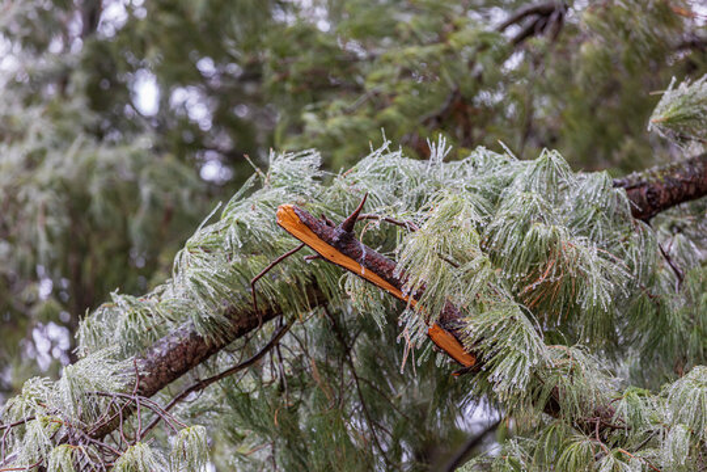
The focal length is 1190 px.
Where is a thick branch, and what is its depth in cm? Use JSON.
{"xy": [190, 353], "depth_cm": 154.9}
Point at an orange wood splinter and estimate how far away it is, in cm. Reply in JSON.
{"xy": [369, 275], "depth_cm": 141.3}
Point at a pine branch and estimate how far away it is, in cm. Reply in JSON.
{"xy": [393, 283], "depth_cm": 140.9}
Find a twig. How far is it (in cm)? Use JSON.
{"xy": [221, 374], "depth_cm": 158.6}
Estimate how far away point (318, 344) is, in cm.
169.7
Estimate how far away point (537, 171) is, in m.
1.555
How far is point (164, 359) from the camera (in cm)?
153.8
